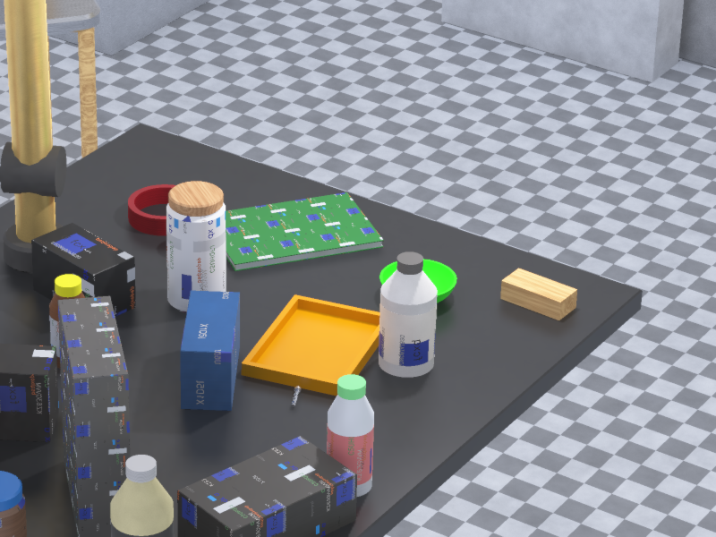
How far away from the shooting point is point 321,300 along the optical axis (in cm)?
317.5

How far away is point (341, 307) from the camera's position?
3.162 m

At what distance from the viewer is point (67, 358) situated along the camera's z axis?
2718mm

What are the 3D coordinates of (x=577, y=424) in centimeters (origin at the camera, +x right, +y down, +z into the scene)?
(35.1, 25.0, 425.5)

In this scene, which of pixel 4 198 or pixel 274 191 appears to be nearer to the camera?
pixel 274 191

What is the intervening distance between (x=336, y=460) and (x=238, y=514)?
0.160 m

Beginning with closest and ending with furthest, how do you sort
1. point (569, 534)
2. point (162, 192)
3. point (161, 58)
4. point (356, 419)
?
point (356, 419) → point (162, 192) → point (569, 534) → point (161, 58)

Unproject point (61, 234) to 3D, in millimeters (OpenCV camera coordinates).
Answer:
(-355, -40, 3187)

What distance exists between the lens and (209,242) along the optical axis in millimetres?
3120

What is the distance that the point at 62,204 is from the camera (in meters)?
3.400

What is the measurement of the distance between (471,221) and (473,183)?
5.74 inches

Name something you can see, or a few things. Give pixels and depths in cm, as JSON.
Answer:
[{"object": "bottle", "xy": [407, 319], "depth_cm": 302.2}, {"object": "box", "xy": [271, 496], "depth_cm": 274.2}]

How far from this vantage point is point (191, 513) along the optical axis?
274.0 centimetres

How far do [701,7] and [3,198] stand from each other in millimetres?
1488

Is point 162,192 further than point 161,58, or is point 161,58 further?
point 161,58

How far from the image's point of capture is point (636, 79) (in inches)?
211.17

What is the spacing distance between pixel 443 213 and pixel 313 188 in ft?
4.652

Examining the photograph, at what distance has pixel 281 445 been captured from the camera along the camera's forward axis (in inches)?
111.18
